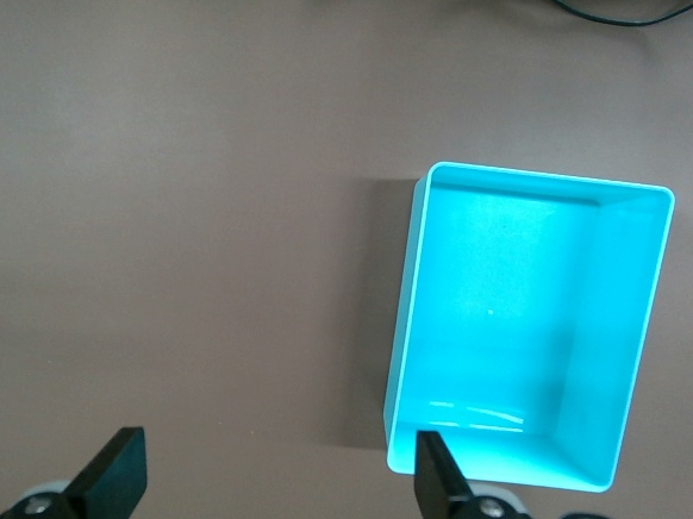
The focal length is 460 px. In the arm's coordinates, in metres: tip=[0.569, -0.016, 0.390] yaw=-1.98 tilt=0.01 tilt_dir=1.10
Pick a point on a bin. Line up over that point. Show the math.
Bin: at (632, 343)
Spot straight below the gripper: (307, 285)
Gap right in the picture ≈ 0.319 m
Gap up in the picture ≈ -0.046 m
Picture right, in the arm's axes = (cos(yaw), sin(yaw)) = (cos(-1.98), sin(-1.98)) = (-0.398, -0.917)
Picture up, in the arm's axes = (-sin(yaw), cos(yaw)) = (0.917, -0.398)
Move = gap right × picture right + gap up × picture up = 0.319 × (-0.398, -0.917) + (-0.046) × (0.917, -0.398) = (-0.169, -0.274) m
Goal = tip + move = (0.569, -0.016) + (-0.169, -0.274) = (0.400, -0.290) m
Distance to move = √((-0.169)² + (-0.274)²) = 0.322 m
Already lined up (within 0.02 m)? 0.322 ≥ 0.02, so no
